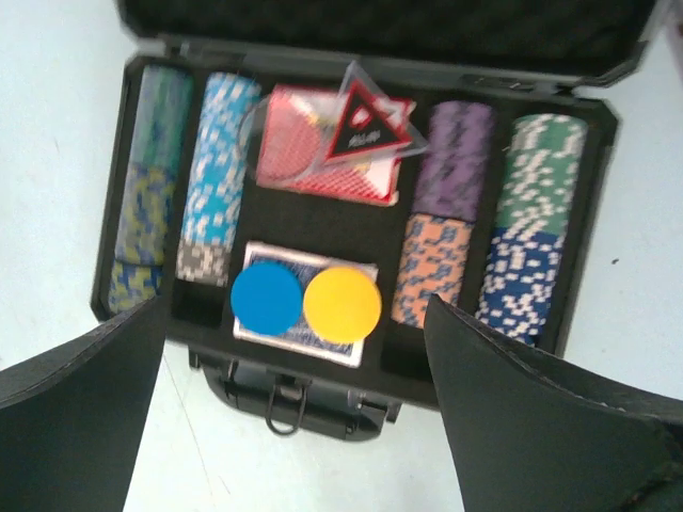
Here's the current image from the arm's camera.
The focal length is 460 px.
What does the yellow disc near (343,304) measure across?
51 mm

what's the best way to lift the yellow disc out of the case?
pinch it gently by its edges

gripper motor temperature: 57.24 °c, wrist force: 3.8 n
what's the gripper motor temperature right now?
57.24 °c

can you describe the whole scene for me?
an open black case sits on a white surface, with rows of colorful poker chips along both sides. in the middle there are two decks of cards, a clear triangular piece with a red and black design, and a blue and a yellow disc. two dark gripper fingers reach in from the bottom corners.

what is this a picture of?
an open black case of poker chips and playing cards on a white surface, seen from above between two gripper fingers.

